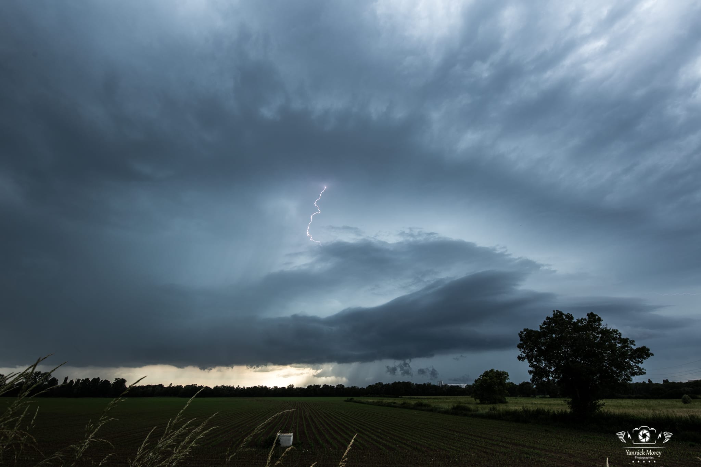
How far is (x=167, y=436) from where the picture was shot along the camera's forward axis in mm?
3199

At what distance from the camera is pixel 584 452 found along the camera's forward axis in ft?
83.2

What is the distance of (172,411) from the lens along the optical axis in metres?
75.4

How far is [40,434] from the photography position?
3659 centimetres

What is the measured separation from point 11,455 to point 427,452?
97.4ft

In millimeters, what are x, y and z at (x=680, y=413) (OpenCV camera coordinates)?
(32356, 17627, 33844)

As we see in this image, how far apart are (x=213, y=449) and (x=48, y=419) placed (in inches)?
1703

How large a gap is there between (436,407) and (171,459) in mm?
77162

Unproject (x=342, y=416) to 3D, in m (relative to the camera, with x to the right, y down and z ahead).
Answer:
(-1.42, 32.31, 60.88)

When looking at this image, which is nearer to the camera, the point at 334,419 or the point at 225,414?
the point at 334,419

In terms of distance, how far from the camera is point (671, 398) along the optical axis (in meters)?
79.6

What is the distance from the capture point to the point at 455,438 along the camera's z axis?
32812 mm

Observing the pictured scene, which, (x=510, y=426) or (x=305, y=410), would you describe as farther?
(x=305, y=410)

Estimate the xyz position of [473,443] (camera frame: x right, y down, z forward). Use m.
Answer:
(10.72, 18.33, 30.20)

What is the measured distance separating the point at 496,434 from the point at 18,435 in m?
41.2

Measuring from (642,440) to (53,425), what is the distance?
66.2 m

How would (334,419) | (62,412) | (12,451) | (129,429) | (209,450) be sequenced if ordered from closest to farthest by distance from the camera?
(12,451)
(209,450)
(129,429)
(334,419)
(62,412)

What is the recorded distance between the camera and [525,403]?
79812 millimetres

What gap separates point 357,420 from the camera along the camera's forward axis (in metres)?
52.7

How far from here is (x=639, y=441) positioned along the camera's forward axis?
29.6 meters

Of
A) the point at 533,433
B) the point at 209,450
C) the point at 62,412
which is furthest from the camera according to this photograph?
the point at 62,412

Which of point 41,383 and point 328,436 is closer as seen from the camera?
point 41,383

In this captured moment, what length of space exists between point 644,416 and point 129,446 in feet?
155
